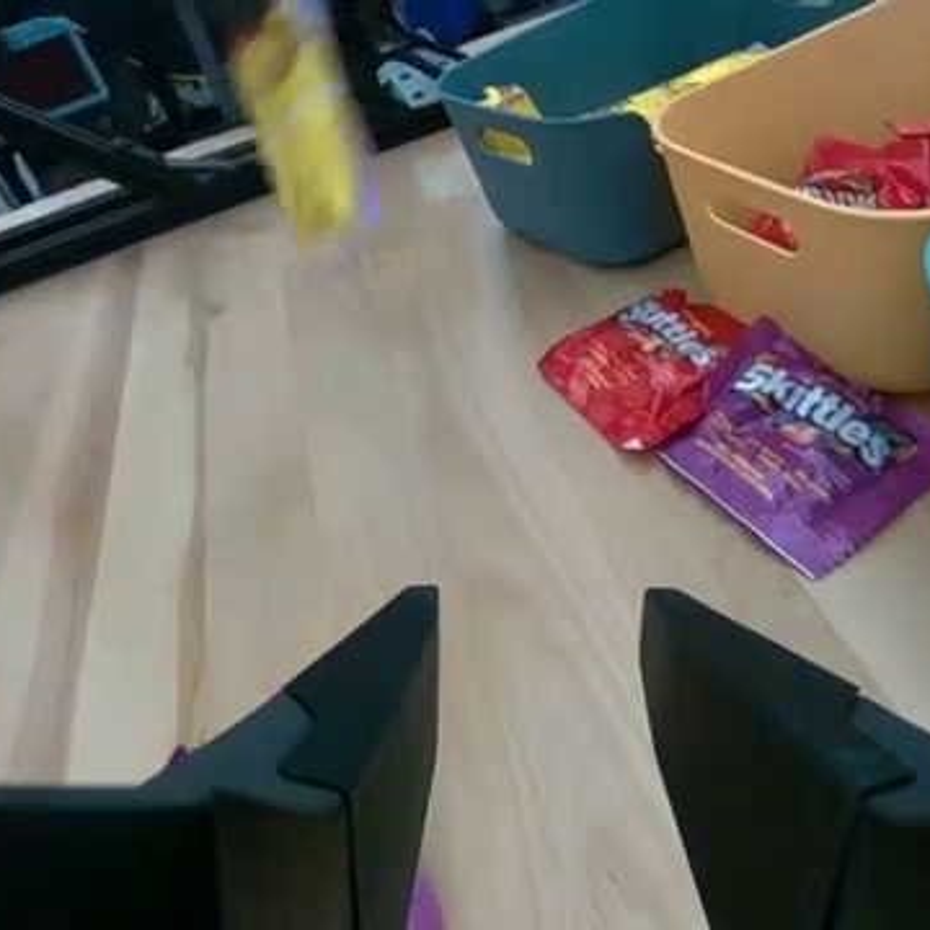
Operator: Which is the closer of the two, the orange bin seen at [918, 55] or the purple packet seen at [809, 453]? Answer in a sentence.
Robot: In the depth comparison of the orange bin seen at [918, 55] and the purple packet seen at [809, 453], the closer one is the purple packet.
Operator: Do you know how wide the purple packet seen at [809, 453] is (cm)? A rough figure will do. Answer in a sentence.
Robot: The purple packet seen at [809, 453] measures 8 cm across.
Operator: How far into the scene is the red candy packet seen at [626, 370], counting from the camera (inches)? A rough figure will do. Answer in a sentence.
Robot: From the lens, the red candy packet seen at [626, 370] is about 13 in away.
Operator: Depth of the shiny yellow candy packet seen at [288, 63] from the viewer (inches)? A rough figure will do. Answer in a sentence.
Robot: From the lens, the shiny yellow candy packet seen at [288, 63] is about 10 in away.
